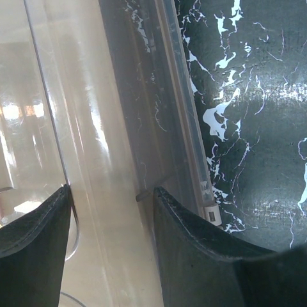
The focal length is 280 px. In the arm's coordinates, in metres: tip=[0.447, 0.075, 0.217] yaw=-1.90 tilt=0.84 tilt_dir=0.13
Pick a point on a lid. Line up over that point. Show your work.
Lid: at (100, 96)
Going straight down, the gripper lands at: (112, 191)
Error right in the image ≈ -0.002 m
Error up in the image ≈ 0.050 m
Image right, in the arm's axes = (cos(yaw), sin(yaw)) = (cos(-1.90), sin(-1.90)) = (-0.323, -0.946)
Image up, in the arm's axes = (-sin(yaw), cos(yaw)) = (0.946, -0.323)
Move = error right · image right + error up · image up = -0.002 · (-0.323, -0.946) + 0.050 · (0.946, -0.323) = (0.048, -0.014) m
New position = tip + move = (0.447, 0.075) + (0.048, -0.014) = (0.495, 0.061) m
Length of the move = √(0.048² + (-0.014)²) = 0.050 m
Already lined up (within 0.02 m)? 0.050 ≥ 0.02, so no
